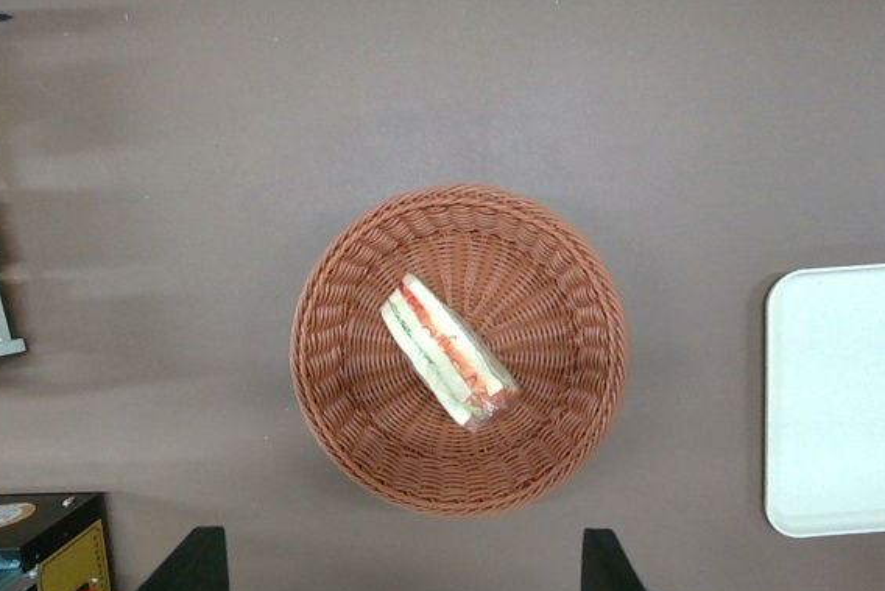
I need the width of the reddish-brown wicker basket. 29.2 centimetres
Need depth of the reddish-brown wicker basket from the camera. 55.2 centimetres
